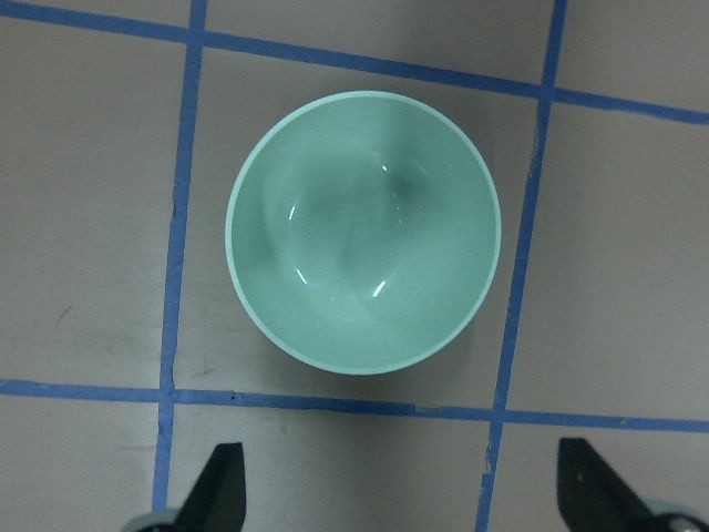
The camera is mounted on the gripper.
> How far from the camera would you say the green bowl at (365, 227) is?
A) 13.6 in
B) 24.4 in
A)
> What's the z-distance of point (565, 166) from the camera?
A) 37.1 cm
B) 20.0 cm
A)
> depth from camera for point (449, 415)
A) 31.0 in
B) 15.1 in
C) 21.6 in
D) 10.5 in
B)
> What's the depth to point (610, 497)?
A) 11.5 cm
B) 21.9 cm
A)
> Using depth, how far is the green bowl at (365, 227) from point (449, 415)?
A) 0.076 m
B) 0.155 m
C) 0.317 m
B)
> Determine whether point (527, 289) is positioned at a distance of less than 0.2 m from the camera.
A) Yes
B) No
B)
